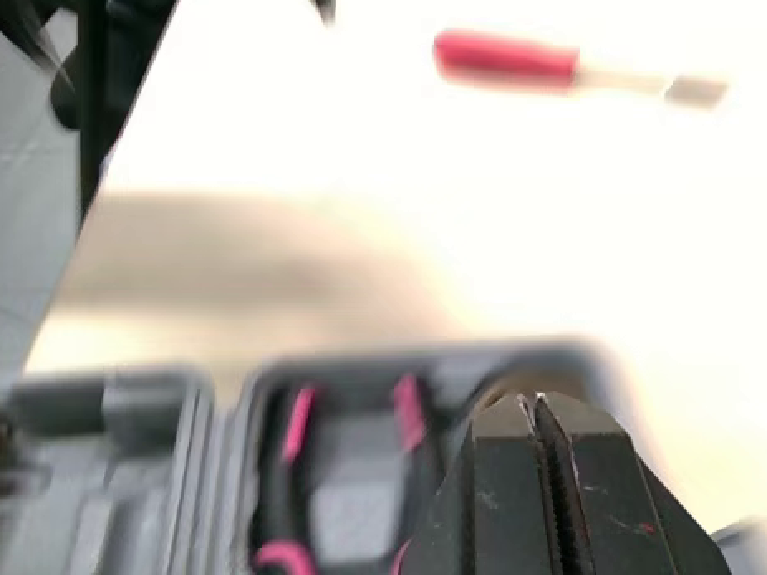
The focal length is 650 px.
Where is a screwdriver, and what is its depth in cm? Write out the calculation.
Location: (461, 52)
Opposite edges: (435, 49), (725, 88)
Size in the image = sqrt((725 - 435)^2 + (88 - 49)^2) = 293 px
Actual size ≈ 17.5 cm
Distance = focal length * actual size / size in the image = 650 * 17.5 / 293 = 38.8 cm
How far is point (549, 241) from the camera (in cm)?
28.6
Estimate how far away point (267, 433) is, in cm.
19.8
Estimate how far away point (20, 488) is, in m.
0.193
